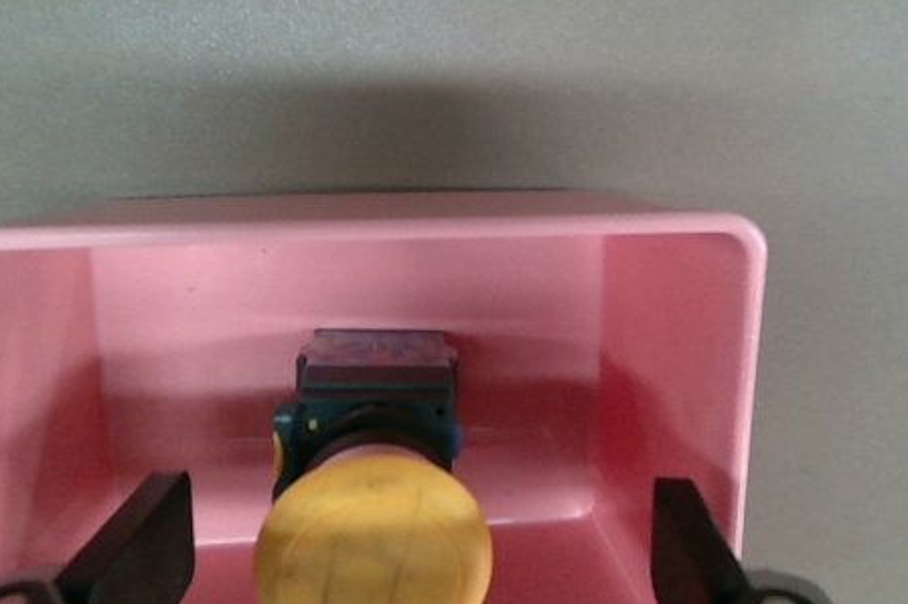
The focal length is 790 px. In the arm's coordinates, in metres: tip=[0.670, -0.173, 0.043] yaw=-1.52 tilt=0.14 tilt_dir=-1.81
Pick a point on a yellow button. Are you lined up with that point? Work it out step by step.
Yellow button: pixel (371, 558)
Going straight down, the gripper lands at: (429, 497)
Offset right in the picture ≈ -0.011 m
Offset up in the picture ≈ 0.012 m (measured in the arm's xy plane; from this camera angle, the point appears below the landing spot)
Picture right, in the arm's axes = (cos(yaw), sin(yaw)) = (cos(-1.52), sin(-1.52)) = (0.051, -0.999)
Picture up, in the arm's axes = (-sin(yaw), cos(yaw)) = (0.999, 0.051)
Move = offset right * picture right + offset up * picture up = -0.011 * (0.051, -0.999) + 0.012 * (0.999, 0.051) = (0.011, 0.012) m
New position = tip + move = (0.670, -0.173) + (0.011, 0.012) = (0.681, -0.161) m
Length of the move = sqrt(0.011^2 + 0.012^2) = 0.016 m
Lined up (within 0.02 m)? 0.016 < 0.02, so yes
